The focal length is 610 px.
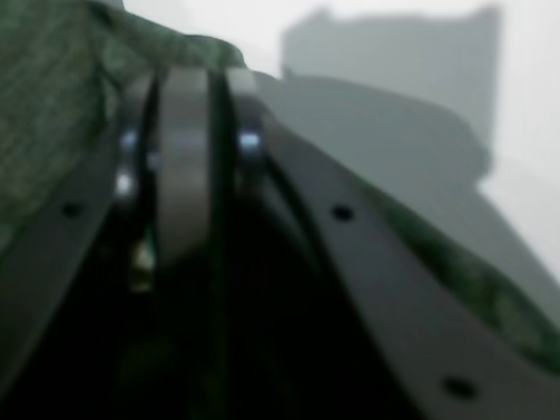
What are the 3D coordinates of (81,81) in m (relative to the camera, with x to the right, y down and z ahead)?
(-0.039, -0.025, 0.115)

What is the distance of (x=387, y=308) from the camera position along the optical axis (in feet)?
0.228

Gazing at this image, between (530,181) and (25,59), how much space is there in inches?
3.96

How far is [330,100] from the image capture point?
0.403 feet

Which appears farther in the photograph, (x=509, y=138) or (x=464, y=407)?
(x=509, y=138)

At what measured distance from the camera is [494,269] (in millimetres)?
126

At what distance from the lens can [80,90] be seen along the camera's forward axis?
115 mm

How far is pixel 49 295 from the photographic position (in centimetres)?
6.7

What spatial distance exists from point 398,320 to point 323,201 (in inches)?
0.94

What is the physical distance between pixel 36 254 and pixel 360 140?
0.237 feet

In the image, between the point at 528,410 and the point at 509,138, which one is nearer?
the point at 528,410

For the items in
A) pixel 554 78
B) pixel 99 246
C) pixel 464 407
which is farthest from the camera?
pixel 554 78

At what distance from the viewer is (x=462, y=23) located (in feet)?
0.373

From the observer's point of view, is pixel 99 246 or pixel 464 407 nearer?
pixel 464 407

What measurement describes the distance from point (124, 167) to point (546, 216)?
83 mm

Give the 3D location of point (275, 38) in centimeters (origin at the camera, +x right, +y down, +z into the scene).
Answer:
(-0.1, -3.4, 11.9)

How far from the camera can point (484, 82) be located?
0.384 feet

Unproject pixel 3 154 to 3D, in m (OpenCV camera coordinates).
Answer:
(-0.056, -0.011, 0.117)

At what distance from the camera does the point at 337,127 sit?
125 mm

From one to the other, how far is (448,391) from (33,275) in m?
0.046

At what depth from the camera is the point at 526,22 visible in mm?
112

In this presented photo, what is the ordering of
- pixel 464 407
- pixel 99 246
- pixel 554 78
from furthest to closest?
1. pixel 554 78
2. pixel 99 246
3. pixel 464 407
